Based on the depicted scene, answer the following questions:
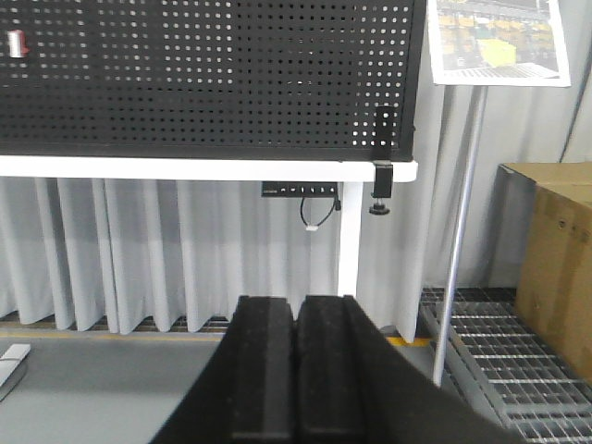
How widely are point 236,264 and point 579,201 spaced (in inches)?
42.32

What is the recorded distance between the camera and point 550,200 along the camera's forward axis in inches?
53.36

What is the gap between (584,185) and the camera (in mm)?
1392

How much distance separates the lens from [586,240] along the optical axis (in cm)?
119.7

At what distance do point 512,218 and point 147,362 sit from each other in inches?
55.53

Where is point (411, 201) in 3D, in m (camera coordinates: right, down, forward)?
(0.393, -0.020, 1.535)

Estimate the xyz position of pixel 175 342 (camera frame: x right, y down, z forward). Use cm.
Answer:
(-43.0, 49.3, 167.3)

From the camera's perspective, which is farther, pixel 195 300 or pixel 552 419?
pixel 195 300

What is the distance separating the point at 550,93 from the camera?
153.2 centimetres

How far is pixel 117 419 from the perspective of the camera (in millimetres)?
1332

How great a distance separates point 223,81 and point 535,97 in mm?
1245

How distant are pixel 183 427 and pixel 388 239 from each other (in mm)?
1567

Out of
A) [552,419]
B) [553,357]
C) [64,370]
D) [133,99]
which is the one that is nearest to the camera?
[133,99]

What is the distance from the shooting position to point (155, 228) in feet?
5.149

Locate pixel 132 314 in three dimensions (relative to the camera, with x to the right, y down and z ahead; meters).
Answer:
(-0.586, 0.394, 1.681)

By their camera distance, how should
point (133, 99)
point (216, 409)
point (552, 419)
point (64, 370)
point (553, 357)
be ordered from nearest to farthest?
point (216, 409) → point (133, 99) → point (552, 419) → point (553, 357) → point (64, 370)

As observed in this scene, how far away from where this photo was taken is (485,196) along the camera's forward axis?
1681 millimetres

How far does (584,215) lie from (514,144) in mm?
468

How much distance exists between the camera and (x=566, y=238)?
1.276 metres

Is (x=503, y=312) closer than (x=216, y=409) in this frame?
No

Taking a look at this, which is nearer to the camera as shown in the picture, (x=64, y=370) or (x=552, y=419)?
(x=552, y=419)

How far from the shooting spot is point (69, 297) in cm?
167.9

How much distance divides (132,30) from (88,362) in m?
1.246
